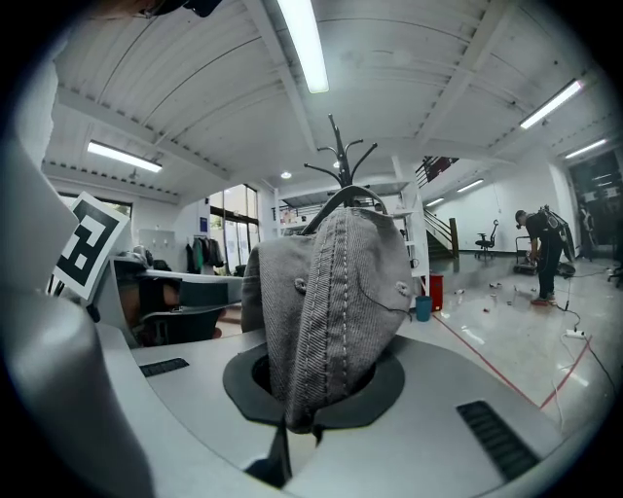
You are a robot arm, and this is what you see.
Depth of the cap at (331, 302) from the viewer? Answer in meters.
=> It's about 0.066 meters away.
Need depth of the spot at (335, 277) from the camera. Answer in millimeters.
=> Somewhere near 70 millimeters.
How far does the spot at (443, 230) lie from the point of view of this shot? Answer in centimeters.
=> Around 367.8 centimeters.
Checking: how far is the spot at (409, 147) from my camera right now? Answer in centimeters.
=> Estimated at 205.5 centimeters.
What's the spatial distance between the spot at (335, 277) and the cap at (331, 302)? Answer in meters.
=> About 0.012 meters, straight-line.
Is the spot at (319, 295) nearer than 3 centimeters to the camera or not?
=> no
